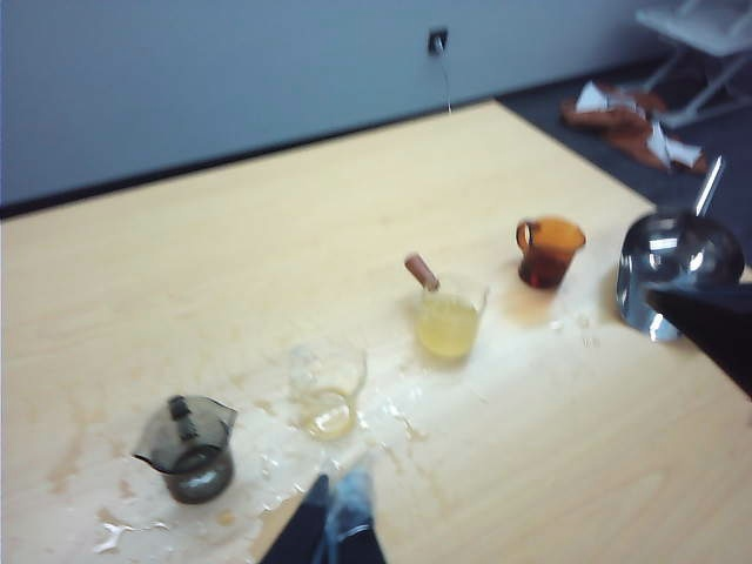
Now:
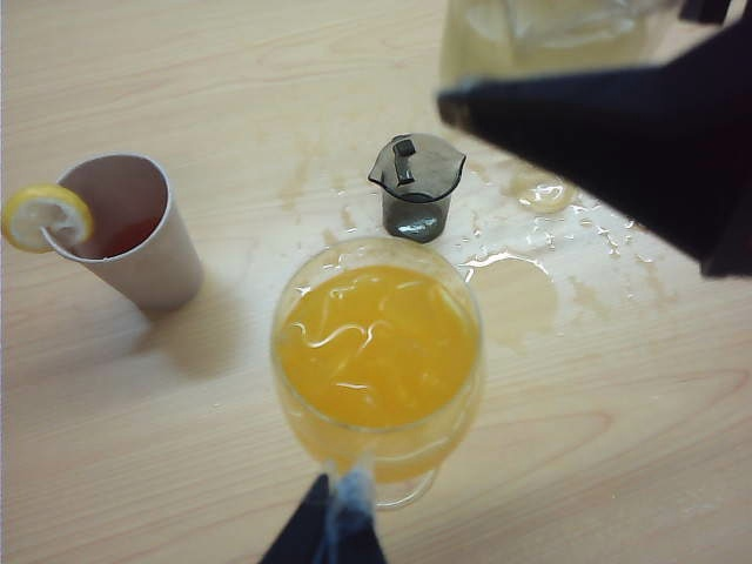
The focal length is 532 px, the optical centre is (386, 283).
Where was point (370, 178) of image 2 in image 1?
[136, 454]
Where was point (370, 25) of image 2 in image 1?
[156, 280]
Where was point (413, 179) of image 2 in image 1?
[195, 433]
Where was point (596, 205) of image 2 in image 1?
[378, 422]
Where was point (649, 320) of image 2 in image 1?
[438, 534]
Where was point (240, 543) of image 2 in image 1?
out of view
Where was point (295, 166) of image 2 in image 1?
[70, 439]
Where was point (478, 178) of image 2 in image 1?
[267, 416]
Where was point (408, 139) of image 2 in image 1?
[179, 399]
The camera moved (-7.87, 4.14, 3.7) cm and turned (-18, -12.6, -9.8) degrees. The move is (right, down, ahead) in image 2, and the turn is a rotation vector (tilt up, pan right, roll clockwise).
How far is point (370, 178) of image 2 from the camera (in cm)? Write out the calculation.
In image 1: (136, 454)
Lens distortion: small
Without the rotation = (136, 454) rotated by (18, 12.6, 9.8) degrees = (265, 245)
Disparity in x = 265 - 370 = -105 px
Pixels from centre = 265 - 386 = -121 px
Depth = (focal length · move right - pixels from centre · move ahead) / disparity = (532 · (-7.87) - (-121) · 3.7) / (-105) = (-4186.84 - (-447.7)) / (-105) = -3739.14 / (-105) = 35.6 cm
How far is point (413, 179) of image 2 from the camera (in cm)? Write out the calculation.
In image 1: (195, 433)
Lens distortion: small
Without the rotation = (195, 433) rotated by (18, 12.6, 9.8) degrees = (316, 237)
Disparity in x = 316 - 413 = -97 px
Pixels from centre = 316 - 386 = -70 px
Depth = (focal length · move right - pixels from centre · move ahead) / disparity = (532 · (-7.87) - (-70) · 3.7) / (-97) = (-4186.84 - (-259)) / (-97) = -3927.84 / (-97) = 40.5 cm
